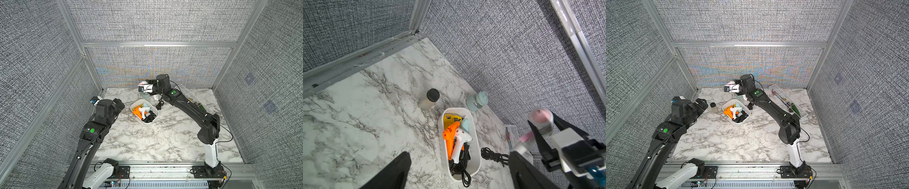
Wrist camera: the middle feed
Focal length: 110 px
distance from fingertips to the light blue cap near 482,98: 44.8 centimeters.
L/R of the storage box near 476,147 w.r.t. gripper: Right.
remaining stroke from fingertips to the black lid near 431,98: 25.1 centimeters.
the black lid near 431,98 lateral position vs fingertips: Left: 9.0 centimeters.
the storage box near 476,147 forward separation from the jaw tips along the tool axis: 25.4 centimeters.
